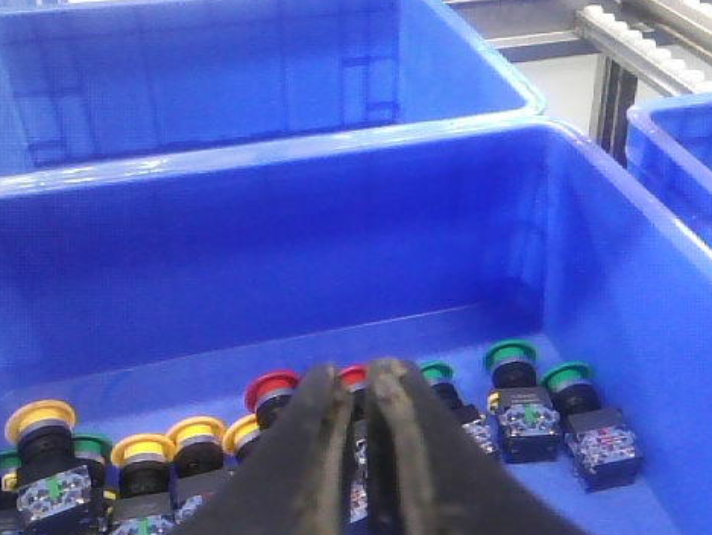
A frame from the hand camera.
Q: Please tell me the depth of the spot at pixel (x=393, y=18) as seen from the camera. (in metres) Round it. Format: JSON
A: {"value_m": 0.77}
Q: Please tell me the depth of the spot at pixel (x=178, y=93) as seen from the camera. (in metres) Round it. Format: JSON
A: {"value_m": 0.76}
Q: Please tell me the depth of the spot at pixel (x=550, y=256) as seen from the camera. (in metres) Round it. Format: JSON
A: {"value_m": 0.54}
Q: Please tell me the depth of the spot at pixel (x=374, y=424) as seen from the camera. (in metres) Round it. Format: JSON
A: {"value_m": 0.11}
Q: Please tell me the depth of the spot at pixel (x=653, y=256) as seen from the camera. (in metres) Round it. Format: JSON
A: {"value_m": 0.42}
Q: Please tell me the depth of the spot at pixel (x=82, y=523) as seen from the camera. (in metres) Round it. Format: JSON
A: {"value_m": 0.40}
